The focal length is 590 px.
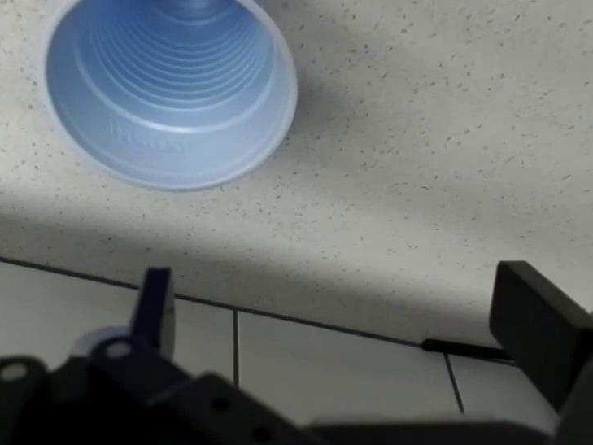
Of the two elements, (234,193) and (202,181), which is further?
(234,193)

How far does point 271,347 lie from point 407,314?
4.82 inches

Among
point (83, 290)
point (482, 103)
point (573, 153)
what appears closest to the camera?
point (482, 103)

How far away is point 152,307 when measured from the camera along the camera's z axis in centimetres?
13.0

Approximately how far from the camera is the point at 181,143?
25.5 cm

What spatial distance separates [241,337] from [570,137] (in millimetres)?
276

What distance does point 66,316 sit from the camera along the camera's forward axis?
1.407 ft

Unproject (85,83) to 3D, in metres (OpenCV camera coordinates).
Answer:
(-0.084, -0.055, 0.227)

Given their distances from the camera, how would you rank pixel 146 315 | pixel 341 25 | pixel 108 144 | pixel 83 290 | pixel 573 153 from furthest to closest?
pixel 83 290, pixel 573 153, pixel 341 25, pixel 108 144, pixel 146 315

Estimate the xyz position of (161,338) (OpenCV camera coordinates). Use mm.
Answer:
(-27, 23, 117)

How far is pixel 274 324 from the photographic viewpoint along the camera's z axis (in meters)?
0.507

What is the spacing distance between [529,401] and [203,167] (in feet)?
1.480

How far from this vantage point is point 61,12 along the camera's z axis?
18.2 cm

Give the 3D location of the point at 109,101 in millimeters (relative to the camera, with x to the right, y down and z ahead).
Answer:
(-78, -51, 242)

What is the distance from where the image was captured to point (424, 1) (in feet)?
1.052

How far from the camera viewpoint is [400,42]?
338 mm

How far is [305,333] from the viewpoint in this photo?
20.24 inches

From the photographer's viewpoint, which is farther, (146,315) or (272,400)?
(272,400)

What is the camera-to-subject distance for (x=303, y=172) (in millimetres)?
399

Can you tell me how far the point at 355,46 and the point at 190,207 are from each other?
15.9 cm

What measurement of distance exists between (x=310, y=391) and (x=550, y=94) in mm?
273

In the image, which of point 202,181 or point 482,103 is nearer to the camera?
point 202,181

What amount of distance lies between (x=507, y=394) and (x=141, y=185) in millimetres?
447
